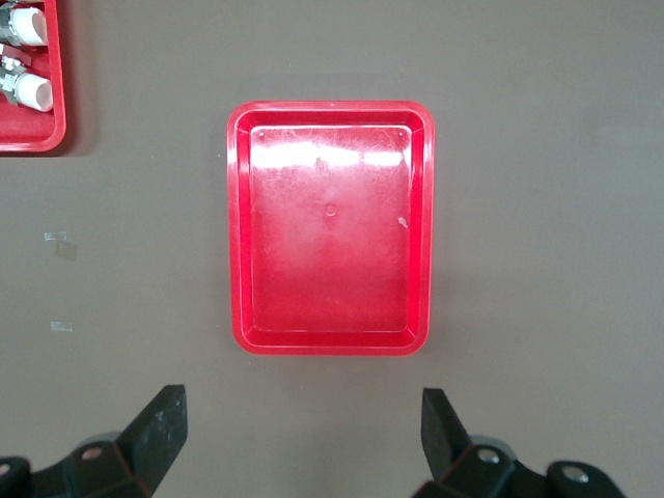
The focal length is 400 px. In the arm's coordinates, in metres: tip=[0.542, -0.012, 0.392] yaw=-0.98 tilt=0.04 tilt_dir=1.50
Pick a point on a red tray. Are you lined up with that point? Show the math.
Red tray: pixel (332, 260)
Spot straight below the gripper: (333, 267)
Offset right in the image ≈ 0.000 m
Offset up in the image ≈ 0.009 m
Image right, in the arm's axes = (cos(yaw), sin(yaw)) = (cos(-0.98), sin(-0.98)) = (0.557, -0.830)
Image up, in the arm's axes = (-sin(yaw), cos(yaw)) = (0.830, 0.557)
Move = offset right · image right + offset up · image up = 0.000 · (0.557, -0.830) + 0.009 · (0.830, 0.557) = (0.007, 0.005) m
New position = tip + move = (0.542, -0.012) + (0.007, 0.005) = (0.549, -0.007) m
Distance to move = √(0.007² + 0.005²) = 0.009 m
Lined up (within 0.02 m)? 0.009 < 0.02, so yes
